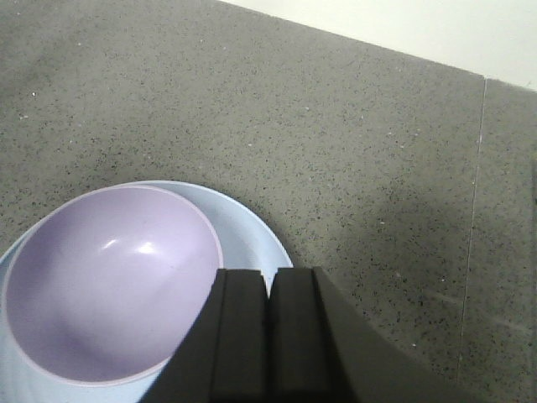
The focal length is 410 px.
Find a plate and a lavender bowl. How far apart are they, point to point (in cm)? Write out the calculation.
Plate: pixel (250, 247), depth ≈ 33.0 cm
Lavender bowl: pixel (109, 281), depth ≈ 30.5 cm
Difference across the image ≈ 10.4 cm
Depth difference = 33.0 − 30.5 = 2.5 cm
Total distance = √(difference across the image² + depth difference²) = √(10.4² + 2.5²) = 10.7 cm
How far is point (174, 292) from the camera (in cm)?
30.6
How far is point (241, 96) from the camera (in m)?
0.455
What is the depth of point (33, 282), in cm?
27.5
